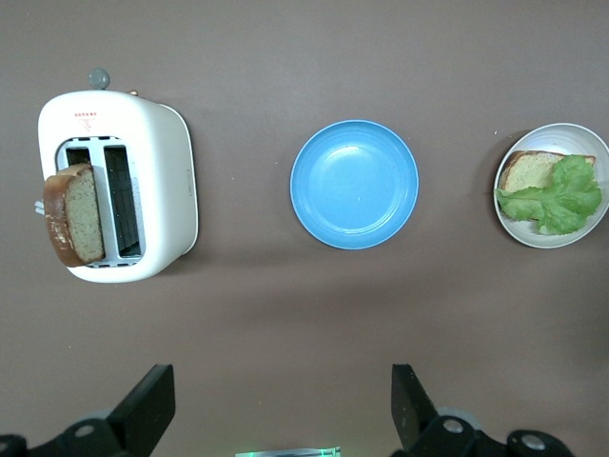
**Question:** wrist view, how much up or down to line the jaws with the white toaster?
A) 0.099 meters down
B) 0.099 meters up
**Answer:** B

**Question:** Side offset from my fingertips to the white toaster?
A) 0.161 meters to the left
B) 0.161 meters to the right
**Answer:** A

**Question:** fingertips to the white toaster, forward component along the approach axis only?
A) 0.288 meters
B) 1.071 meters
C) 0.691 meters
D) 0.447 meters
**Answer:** A

